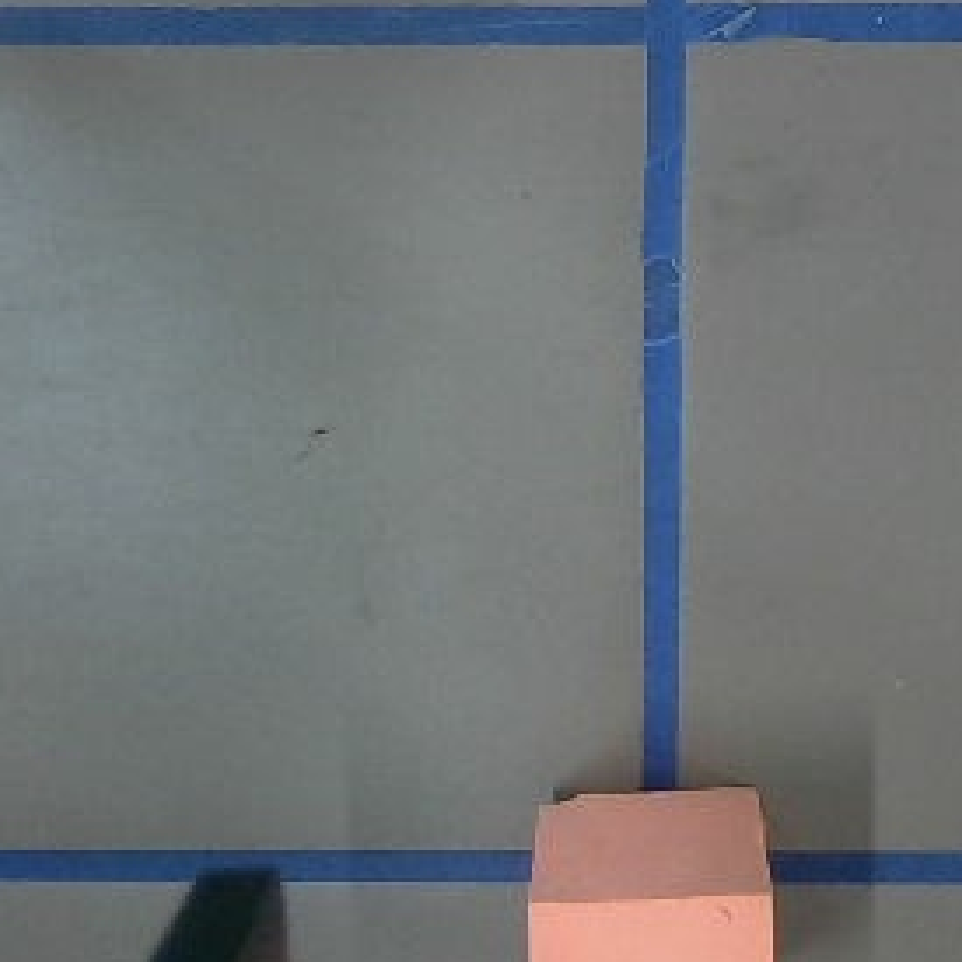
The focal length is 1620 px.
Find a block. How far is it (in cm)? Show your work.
Pixel: (648, 897)
Opposite edges: (528, 954), (770, 945)
Apparent size = √((770 - 528)² + (954 - 945)²) = 242 px
Actual size ≈ 6.0 cm
Depth = focal length · actual size / apparent size = 1620 · 6.0 / 242 = 40.2 cm
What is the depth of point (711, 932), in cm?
40.4
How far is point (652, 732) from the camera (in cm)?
45.8
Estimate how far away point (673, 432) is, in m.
0.441
